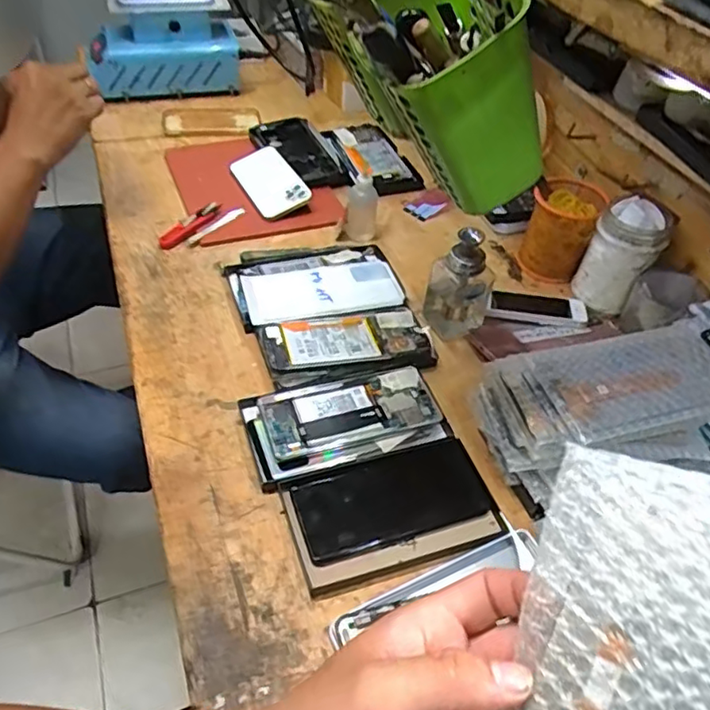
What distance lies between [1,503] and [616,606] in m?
1.230

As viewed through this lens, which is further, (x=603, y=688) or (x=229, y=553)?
(x=229, y=553)

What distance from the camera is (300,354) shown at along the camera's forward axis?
23.53 inches

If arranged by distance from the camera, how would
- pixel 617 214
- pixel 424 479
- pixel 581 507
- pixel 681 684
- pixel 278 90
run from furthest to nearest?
1. pixel 278 90
2. pixel 617 214
3. pixel 424 479
4. pixel 581 507
5. pixel 681 684

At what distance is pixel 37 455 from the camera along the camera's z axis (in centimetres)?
74.8

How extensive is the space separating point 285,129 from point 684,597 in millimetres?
833

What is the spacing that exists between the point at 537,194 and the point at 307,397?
0.369m

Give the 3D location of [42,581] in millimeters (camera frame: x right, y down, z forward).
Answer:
(-561, 407, 1098)

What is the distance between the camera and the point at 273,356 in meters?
0.594

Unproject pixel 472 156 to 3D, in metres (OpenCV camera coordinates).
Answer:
(0.068, -0.115, 0.354)

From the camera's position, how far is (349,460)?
1.759 ft

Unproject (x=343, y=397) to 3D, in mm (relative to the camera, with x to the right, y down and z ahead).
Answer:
(-11, 40, 576)

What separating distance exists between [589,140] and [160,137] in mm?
589

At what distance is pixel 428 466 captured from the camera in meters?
0.540

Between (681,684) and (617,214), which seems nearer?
(681,684)

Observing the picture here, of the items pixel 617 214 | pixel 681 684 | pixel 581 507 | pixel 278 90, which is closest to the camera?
pixel 681 684

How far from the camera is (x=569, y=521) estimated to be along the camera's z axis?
0.832ft

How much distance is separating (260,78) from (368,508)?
30.93 inches

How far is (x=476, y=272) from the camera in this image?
62.3 centimetres

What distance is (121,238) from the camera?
0.736 m

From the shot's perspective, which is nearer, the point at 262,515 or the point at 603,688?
the point at 603,688

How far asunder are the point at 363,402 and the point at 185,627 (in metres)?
0.242

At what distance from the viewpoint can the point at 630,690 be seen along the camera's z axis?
22.5 cm
